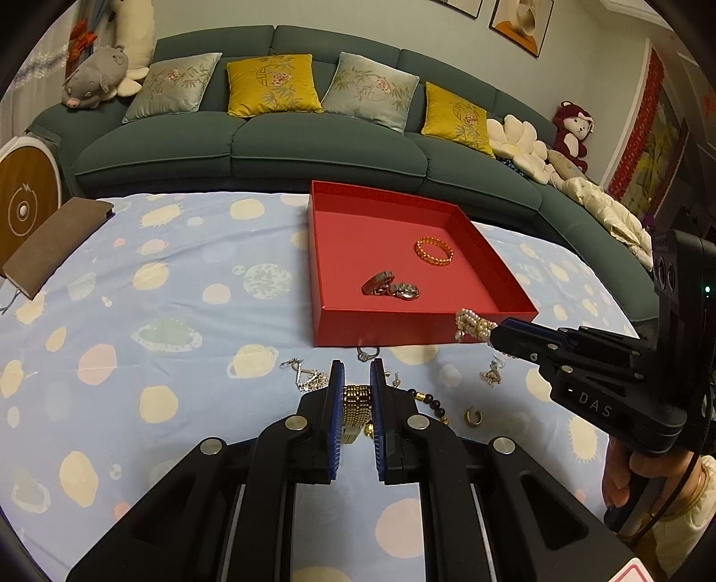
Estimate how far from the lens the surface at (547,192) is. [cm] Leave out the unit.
115.2
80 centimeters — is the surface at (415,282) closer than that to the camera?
yes
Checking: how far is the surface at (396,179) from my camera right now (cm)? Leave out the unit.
93.3
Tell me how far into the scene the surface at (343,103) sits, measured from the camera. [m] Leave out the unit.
1.035
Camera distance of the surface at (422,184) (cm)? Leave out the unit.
97.8
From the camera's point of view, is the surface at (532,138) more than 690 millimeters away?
yes
